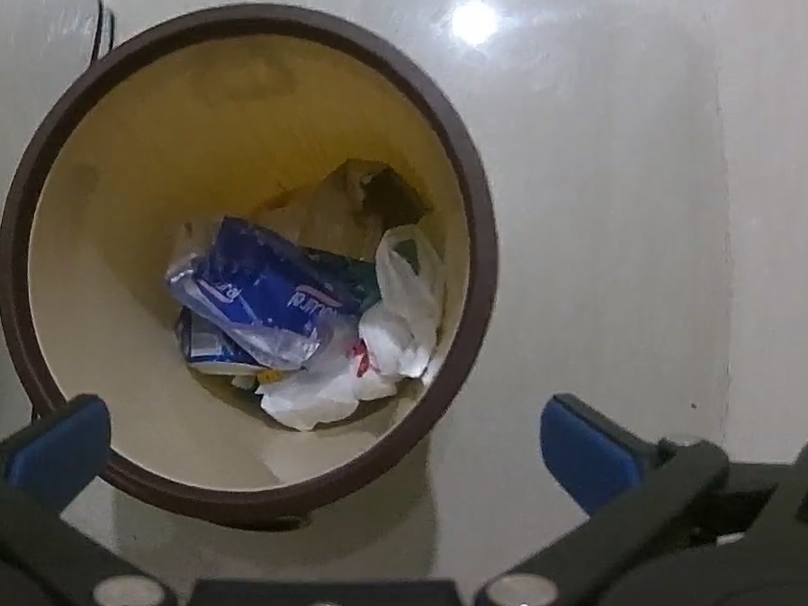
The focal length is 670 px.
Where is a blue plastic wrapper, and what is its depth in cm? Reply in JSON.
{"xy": [238, 275], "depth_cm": 45.4}
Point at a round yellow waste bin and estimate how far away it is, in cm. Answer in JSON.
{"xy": [224, 108], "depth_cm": 40.4}
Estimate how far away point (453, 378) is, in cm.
28.0
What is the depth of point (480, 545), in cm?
50.2
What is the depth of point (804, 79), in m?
0.524
